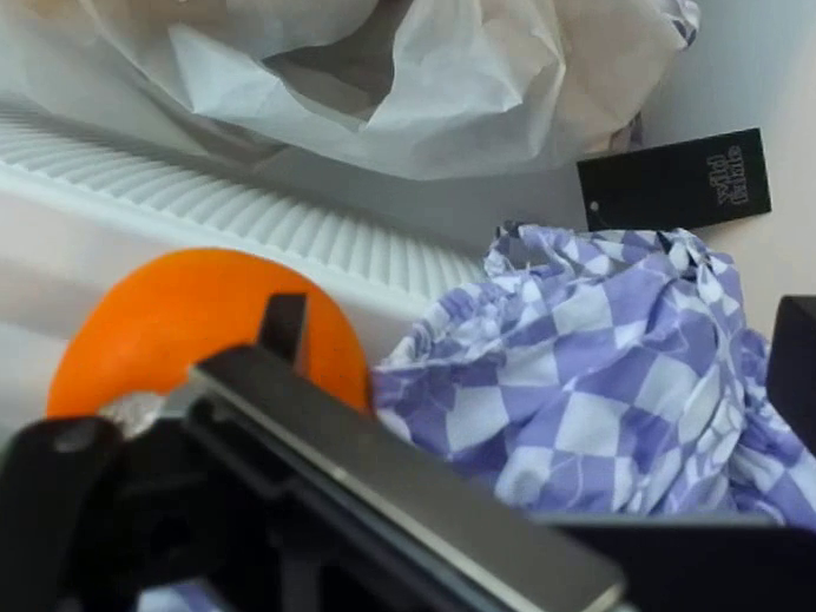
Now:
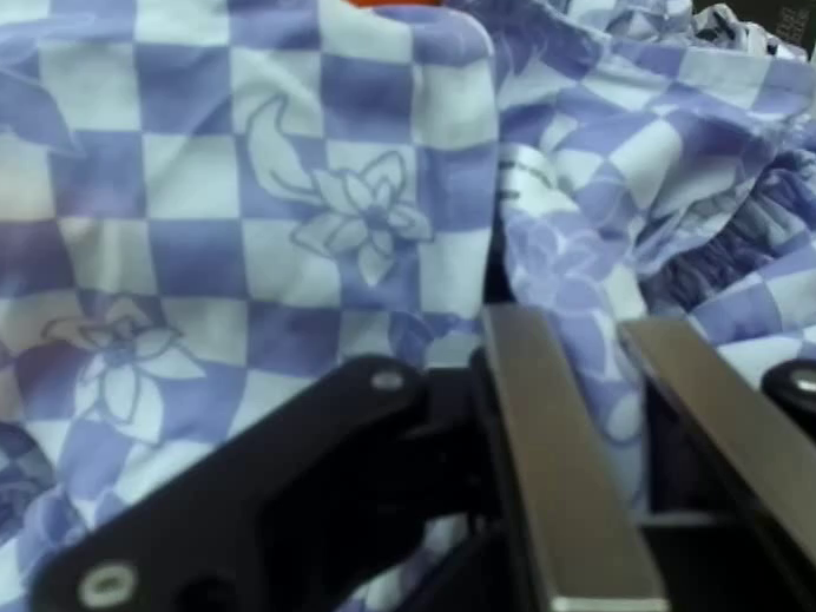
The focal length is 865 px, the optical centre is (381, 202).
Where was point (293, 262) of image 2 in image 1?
out of view
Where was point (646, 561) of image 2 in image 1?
on the gripper
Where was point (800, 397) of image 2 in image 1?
on the gripper
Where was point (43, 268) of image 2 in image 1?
out of view
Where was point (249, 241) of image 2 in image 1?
out of view
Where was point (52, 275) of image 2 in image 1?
out of view
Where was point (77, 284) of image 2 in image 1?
out of view
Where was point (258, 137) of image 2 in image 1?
out of view
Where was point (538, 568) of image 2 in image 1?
on the gripper
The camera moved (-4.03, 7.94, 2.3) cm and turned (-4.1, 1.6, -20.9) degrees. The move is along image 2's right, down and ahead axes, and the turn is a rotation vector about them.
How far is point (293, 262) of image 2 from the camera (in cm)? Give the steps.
Match in image 1: out of view, so can't triangulate
Depth by eye ≈ 13.7 cm
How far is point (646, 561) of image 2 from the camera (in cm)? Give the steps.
Match in image 1: it moves with the camera, so can't triangulate
Depth by eye ≈ 7.5 cm
